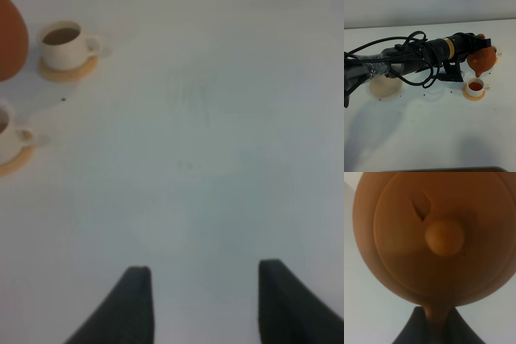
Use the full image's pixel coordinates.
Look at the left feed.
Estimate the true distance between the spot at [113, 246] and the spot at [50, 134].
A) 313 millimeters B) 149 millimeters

B)

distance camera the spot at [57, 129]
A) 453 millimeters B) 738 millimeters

A)

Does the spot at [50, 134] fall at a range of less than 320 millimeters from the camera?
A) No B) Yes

A)

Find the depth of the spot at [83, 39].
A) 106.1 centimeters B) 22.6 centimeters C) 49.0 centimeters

C)

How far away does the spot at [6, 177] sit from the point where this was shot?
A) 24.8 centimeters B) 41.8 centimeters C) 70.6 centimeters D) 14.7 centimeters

B)

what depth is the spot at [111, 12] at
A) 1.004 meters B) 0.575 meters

B)

